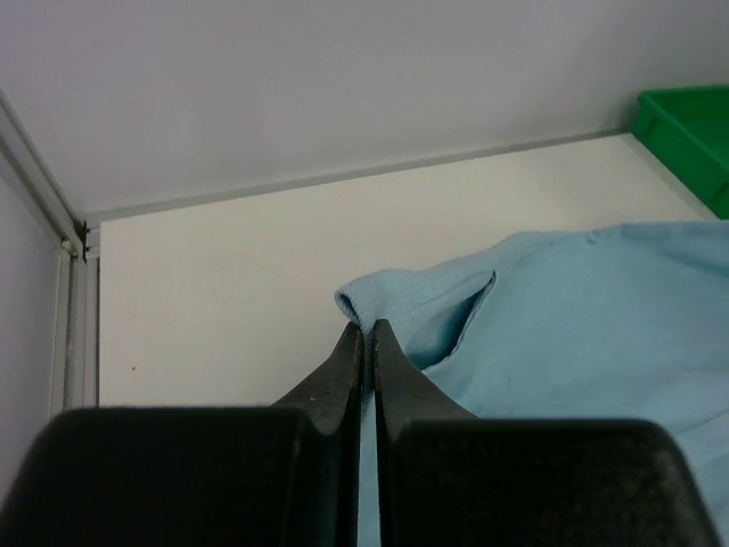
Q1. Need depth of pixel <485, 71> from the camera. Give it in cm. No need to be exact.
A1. Pixel <485, 71> sits about 57 centimeters away.

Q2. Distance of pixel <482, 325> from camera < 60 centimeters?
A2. Yes.

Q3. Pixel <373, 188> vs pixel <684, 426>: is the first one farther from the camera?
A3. Yes.

